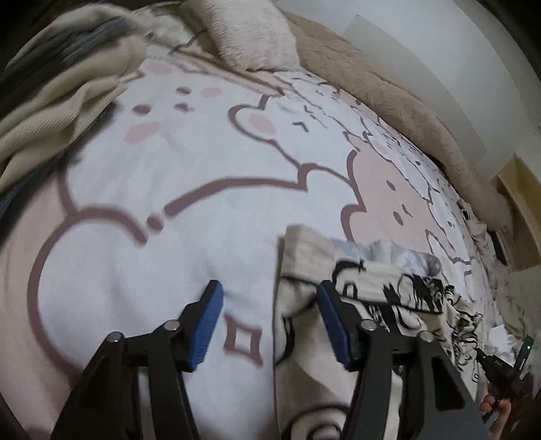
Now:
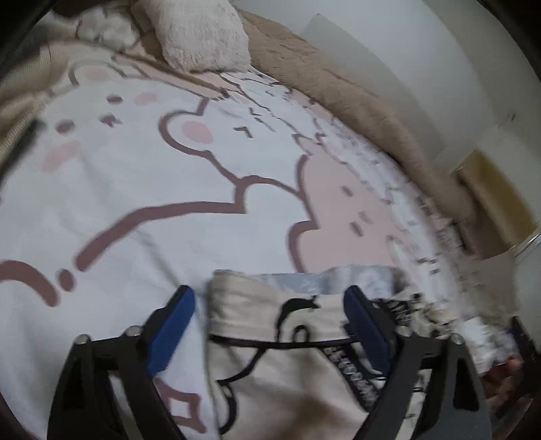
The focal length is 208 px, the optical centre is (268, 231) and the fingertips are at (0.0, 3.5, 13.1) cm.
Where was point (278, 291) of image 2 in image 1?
[334, 250]
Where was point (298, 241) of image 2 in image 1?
[349, 219]
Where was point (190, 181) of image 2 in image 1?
[261, 162]
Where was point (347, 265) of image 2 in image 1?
[389, 240]
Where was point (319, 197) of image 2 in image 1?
[365, 186]
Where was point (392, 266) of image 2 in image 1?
[428, 253]
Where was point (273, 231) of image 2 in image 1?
[329, 208]
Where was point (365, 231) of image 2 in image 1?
[405, 221]
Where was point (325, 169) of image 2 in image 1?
[371, 164]
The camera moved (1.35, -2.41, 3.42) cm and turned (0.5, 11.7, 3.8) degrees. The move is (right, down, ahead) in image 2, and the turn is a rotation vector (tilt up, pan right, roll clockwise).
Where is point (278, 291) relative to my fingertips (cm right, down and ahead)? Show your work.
Match in image 1: (334, 250)
Lens distortion: small
Corrected for the turn = (334, 250) rotated by (-0.5, -11.7, -3.8) degrees = (291, 248)
Disparity in y = 248 - 291 = -43 px
Pixels from centre = 248 - 231 = 17 px
Depth = (focal length * move down - pixels from centre * move ahead) / disparity = (208 * (-2.41) - 17 * 3.42) / (-43) = (-501.28 - 58.14) / (-43) = -559.42 / (-43) = 13.0 cm
Right of the camera ≈ 0.6 cm
Down from the camera ≈ 3.9 cm
From the fingertips = (right, down, depth) - fingertips = (0.6, 3.9, 13.0) - (0.0, 3.5, 13.1) = (0.6, 0.4, -0.1) cm
Would closing now pinch that exact spot? yes
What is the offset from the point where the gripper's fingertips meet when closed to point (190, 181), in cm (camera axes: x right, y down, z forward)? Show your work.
Match in image 1: (261, 162)
Lens distortion: too large to triangulate
Estimated depth ≈ 16.2 cm
Right of the camera ≈ -6.5 cm
Down from the camera ≈ -4.1 cm
From the fingertips = (right, down, depth) - fingertips = (-6.5, -4.1, 16.2) - (0.0, 3.5, 13.1) = (-6.5, -7.6, 3.1) cm
Would closing now pinch that exact spot? no
